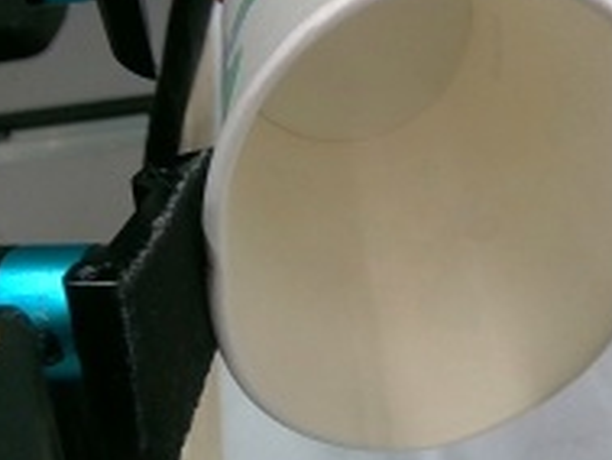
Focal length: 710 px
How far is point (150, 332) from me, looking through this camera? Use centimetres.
approx. 7.7 cm
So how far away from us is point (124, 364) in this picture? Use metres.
approx. 0.073 m
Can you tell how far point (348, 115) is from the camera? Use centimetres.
approx. 15.0 cm
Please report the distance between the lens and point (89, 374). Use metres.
approx. 0.075 m
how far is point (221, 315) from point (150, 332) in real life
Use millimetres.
approx. 16 mm
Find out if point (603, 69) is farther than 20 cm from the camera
no
